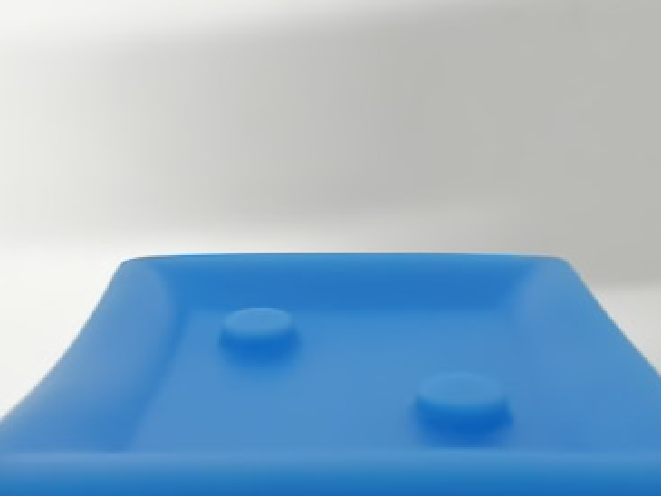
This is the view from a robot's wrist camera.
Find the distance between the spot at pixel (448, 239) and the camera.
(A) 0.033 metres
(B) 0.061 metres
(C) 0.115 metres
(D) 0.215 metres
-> D
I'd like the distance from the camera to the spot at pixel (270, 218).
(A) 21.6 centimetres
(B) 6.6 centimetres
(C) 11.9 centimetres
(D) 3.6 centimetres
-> A
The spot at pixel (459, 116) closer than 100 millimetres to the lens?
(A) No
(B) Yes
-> A
